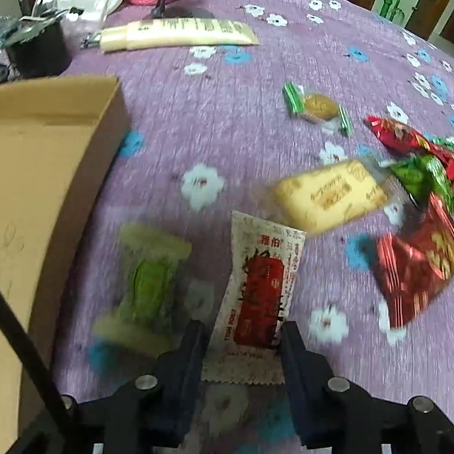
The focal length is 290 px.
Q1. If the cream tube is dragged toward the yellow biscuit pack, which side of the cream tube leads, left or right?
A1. Right

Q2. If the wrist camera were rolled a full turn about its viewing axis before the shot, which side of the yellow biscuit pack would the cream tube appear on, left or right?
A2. Left

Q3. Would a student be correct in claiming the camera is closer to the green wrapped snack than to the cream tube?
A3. Yes

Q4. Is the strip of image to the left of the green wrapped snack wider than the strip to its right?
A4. No

